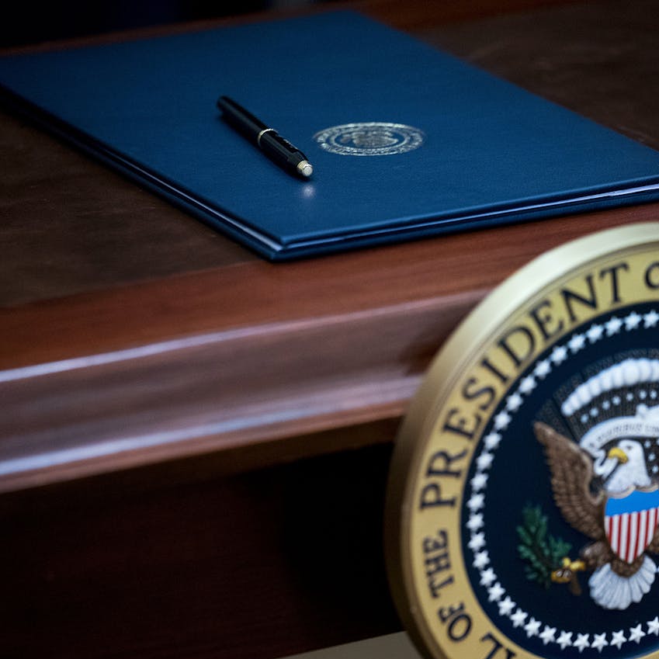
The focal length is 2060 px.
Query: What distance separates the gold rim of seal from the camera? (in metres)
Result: 1.08
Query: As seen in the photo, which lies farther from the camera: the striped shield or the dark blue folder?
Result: dark blue folder
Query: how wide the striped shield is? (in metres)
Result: 0.04
